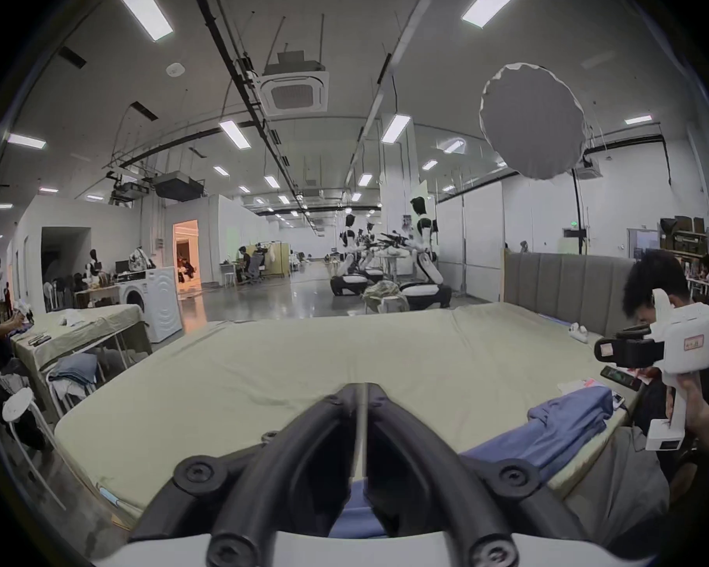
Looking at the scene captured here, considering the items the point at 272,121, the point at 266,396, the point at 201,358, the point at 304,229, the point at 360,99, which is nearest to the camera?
the point at 266,396

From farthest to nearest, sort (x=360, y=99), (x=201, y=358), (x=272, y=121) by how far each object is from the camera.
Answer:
(x=272, y=121) → (x=360, y=99) → (x=201, y=358)

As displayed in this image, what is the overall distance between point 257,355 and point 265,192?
881.8 cm

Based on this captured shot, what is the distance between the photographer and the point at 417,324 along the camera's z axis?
1039mm

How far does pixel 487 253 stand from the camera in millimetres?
2900

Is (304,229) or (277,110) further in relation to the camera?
(304,229)

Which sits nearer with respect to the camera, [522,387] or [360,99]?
[522,387]

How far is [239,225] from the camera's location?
304.99 inches

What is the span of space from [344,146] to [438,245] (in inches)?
222.85

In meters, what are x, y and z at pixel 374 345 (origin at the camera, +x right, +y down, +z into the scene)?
(0.076, 0.236, 0.822)

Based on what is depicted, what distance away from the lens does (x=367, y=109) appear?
5266mm

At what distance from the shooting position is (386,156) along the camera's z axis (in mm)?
6071

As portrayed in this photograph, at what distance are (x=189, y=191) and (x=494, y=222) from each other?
800.3 centimetres

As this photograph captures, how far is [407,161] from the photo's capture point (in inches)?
239.76

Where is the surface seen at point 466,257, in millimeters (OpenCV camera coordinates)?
(1934, -455, 3517)

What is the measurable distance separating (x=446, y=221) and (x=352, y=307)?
2526 millimetres

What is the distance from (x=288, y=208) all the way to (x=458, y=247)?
681.5 cm

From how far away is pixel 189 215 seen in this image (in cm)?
601.0

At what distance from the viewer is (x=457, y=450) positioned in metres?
0.29

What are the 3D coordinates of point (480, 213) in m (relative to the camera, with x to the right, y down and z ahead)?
(1.934, -1.100, 2.966)

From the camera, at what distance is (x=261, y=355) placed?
2.439 feet

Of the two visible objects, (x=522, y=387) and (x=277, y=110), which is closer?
(x=522, y=387)

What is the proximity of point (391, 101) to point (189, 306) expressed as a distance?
24.205 ft
